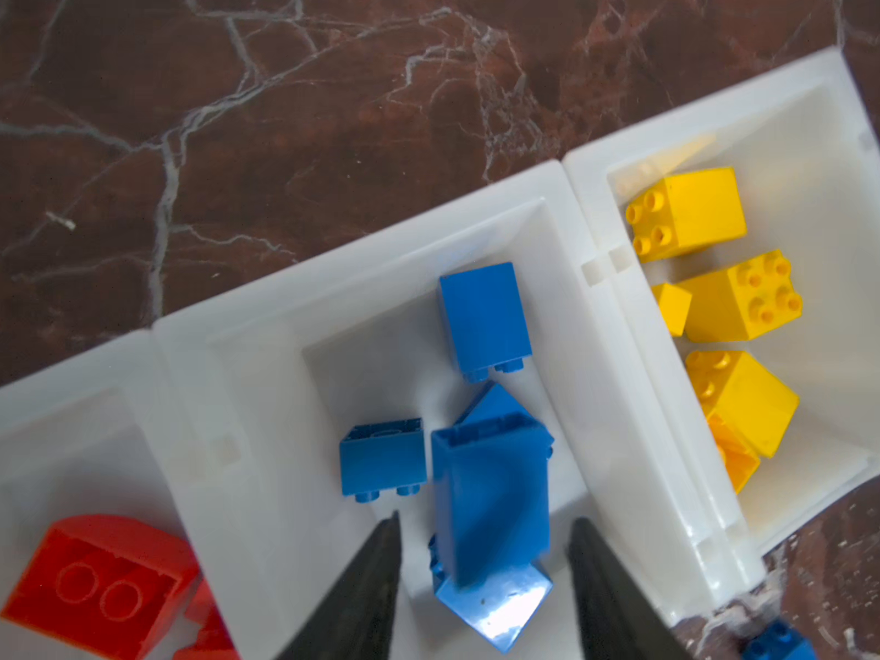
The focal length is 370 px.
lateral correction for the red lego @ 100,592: left
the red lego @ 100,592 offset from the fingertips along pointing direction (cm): 1.8
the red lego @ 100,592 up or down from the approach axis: down
